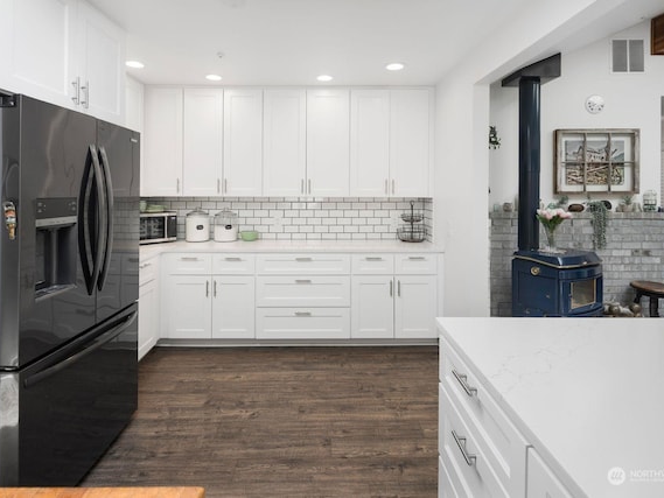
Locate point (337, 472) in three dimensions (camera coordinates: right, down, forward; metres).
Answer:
(0.03, 1.08, 2.27)

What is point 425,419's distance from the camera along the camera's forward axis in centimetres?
281

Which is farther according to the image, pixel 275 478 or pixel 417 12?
pixel 417 12

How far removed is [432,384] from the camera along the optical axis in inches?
134

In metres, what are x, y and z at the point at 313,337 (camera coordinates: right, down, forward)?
(-0.17, 0.80, 4.28)

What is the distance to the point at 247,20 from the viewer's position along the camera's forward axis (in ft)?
9.59

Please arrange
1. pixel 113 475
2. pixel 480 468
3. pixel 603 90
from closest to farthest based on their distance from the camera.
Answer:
pixel 480 468 < pixel 113 475 < pixel 603 90

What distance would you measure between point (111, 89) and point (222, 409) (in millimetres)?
2039

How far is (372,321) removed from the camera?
4.28 meters

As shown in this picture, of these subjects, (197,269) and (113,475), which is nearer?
(113,475)

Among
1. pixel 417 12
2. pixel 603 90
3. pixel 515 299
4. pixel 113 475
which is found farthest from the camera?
pixel 603 90

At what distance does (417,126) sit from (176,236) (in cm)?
262

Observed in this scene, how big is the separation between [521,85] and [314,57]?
5.52ft

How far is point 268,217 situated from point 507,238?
2348 millimetres

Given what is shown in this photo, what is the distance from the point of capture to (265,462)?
7.73ft

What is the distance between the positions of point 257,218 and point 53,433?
10.6ft

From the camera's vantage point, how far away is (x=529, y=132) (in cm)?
379

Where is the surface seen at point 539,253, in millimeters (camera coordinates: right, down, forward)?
(1591, 36, 3640)

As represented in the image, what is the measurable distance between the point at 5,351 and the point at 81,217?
65 cm

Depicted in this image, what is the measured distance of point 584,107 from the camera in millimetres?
4612

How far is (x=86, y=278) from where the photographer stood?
211cm

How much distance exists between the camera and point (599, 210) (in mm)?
4488

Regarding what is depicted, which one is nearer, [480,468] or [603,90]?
[480,468]
